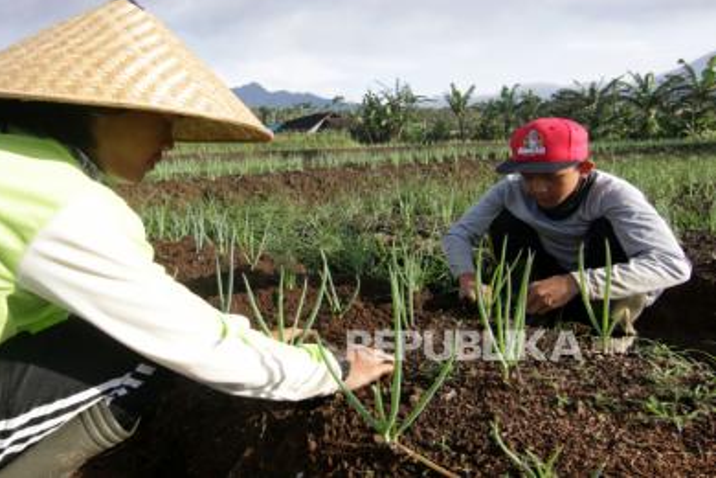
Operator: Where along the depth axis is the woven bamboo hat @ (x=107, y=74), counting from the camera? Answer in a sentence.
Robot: The woven bamboo hat @ (x=107, y=74) appears at a camera distance of 4.0 feet.
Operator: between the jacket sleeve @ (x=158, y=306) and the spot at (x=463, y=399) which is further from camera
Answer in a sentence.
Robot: Between the jacket sleeve @ (x=158, y=306) and the spot at (x=463, y=399), the object deeper in the scene is the spot at (x=463, y=399).
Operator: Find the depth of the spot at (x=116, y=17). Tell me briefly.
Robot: The camera depth at the spot at (x=116, y=17) is 4.2 feet.
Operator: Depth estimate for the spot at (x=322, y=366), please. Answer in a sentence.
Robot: The spot at (x=322, y=366) has a depth from the camera of 4.2 feet.
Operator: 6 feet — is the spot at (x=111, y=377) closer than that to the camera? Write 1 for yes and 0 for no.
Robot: 1
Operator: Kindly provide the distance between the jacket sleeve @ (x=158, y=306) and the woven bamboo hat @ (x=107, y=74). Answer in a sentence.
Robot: The direct distance between the jacket sleeve @ (x=158, y=306) and the woven bamboo hat @ (x=107, y=74) works out to 1.0 feet.
